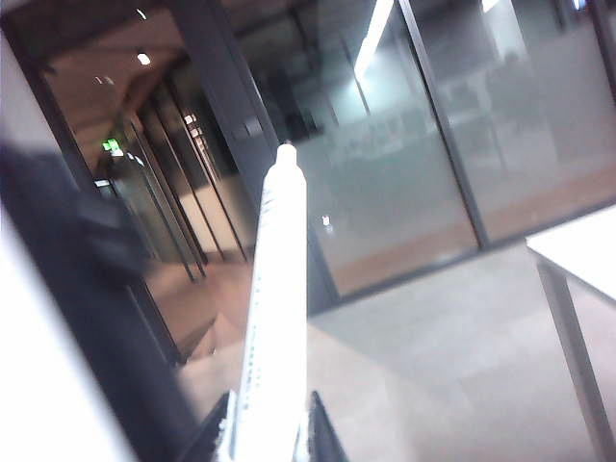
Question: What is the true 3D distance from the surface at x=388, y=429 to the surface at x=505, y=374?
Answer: 1.8 ft.

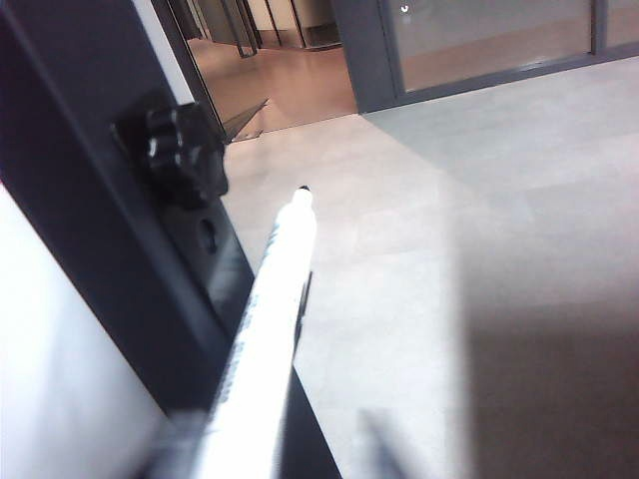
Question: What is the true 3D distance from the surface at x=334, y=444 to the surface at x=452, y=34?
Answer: 7.7 ft.

